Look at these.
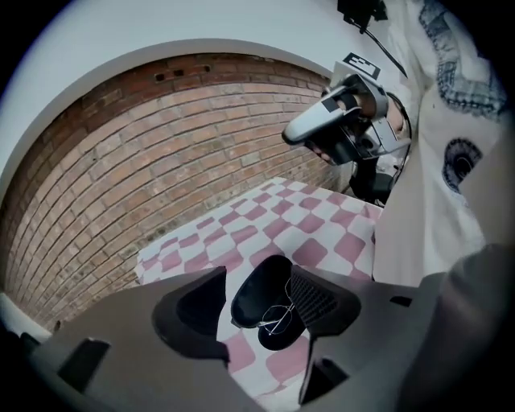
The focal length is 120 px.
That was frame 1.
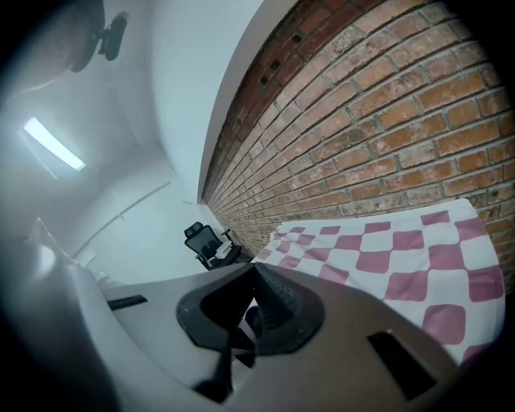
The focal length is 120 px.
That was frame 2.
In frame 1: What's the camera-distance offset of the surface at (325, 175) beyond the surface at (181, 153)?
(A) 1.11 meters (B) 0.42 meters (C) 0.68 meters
C
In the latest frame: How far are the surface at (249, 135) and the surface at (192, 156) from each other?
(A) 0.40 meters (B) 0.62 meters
B
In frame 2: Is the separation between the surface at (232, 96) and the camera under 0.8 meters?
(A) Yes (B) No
A
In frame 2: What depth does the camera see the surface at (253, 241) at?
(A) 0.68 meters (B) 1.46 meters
B
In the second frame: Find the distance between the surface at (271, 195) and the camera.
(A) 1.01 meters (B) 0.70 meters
B
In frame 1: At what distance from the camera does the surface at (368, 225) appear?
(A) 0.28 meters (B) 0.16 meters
A
